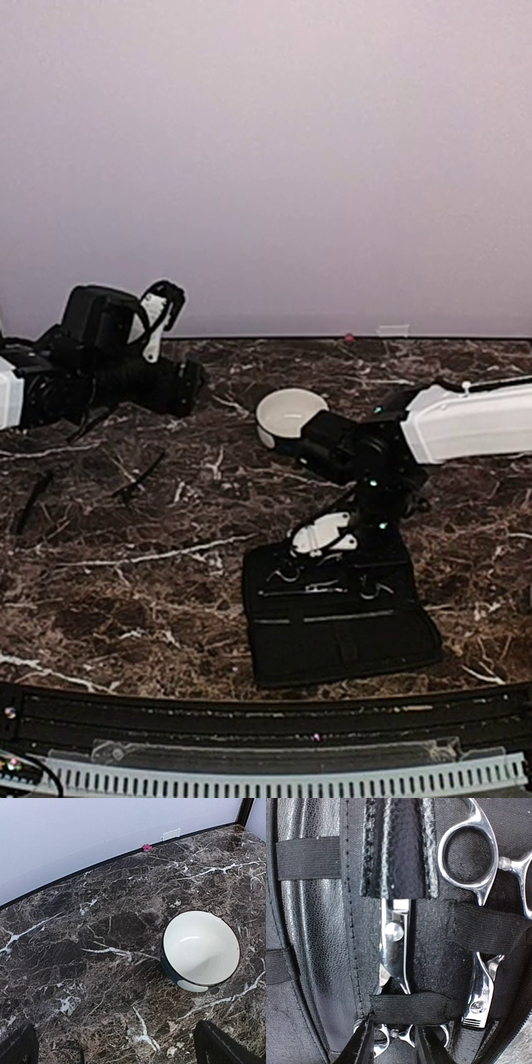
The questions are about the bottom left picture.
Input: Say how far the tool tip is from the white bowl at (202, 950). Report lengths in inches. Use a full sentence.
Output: The straight-line distance between the gripper tips and the white bowl at (202, 950) is 10 inches.
